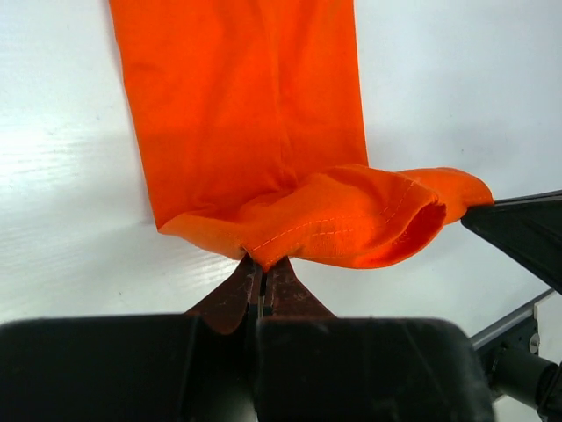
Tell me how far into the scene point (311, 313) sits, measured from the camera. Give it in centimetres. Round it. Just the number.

8

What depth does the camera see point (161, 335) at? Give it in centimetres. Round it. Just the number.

3

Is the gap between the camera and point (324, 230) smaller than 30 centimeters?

yes

